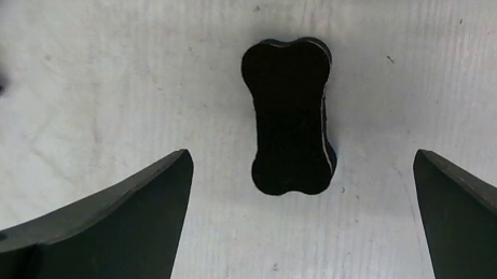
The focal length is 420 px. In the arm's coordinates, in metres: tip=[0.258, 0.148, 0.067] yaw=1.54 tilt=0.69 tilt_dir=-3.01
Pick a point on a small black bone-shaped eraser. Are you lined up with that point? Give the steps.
Small black bone-shaped eraser: at (288, 119)
Spot straight below the gripper: (314, 134)
Offset right in the picture ≈ -0.012 m
Offset up in the picture ≈ 0.007 m
Picture right, in the arm's axes = (cos(yaw), sin(yaw)) = (cos(1.54), sin(1.54)) = (0.031, 1.000)
Picture up, in the arm's axes = (-sin(yaw), cos(yaw)) = (-1.000, 0.031)
Move = offset right × picture right + offset up × picture up = -0.012 × (0.031, 1.000) + 0.007 × (-1.000, 0.031) = (-0.007, -0.012) m
New position = tip + move = (0.258, 0.148) + (-0.007, -0.012) = (0.251, 0.136) m
Distance to move = √((-0.007)² + (-0.012)²) = 0.014 m
Lined up (within 0.02 m)? 0.014 < 0.02, so yes
